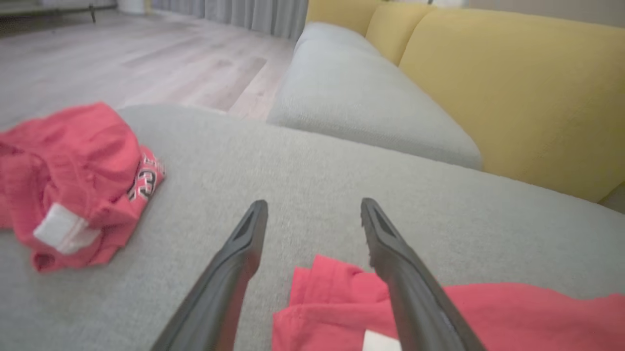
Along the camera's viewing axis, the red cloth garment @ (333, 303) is 146mm out.
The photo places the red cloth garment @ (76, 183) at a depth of 154mm.
